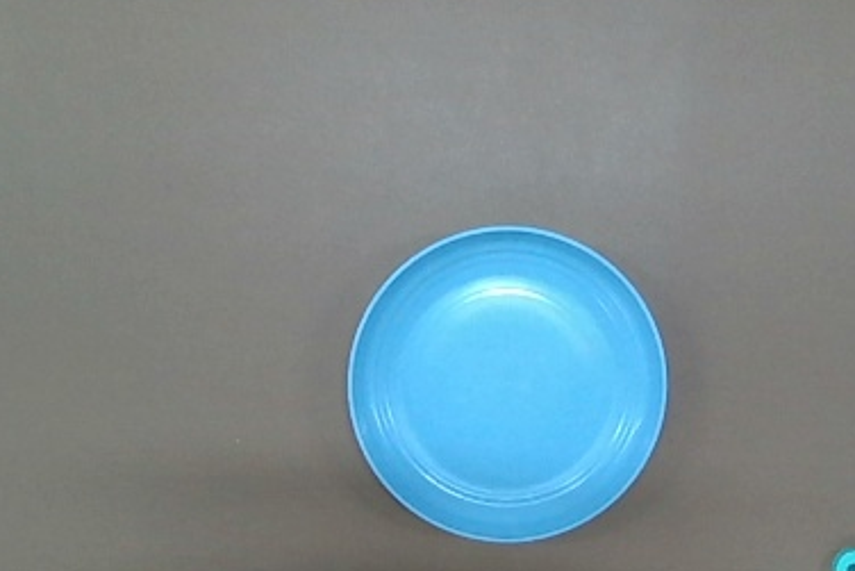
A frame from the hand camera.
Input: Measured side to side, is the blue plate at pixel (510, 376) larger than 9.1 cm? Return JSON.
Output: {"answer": true}
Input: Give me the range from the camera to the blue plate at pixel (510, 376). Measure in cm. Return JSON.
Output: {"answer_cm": 57}
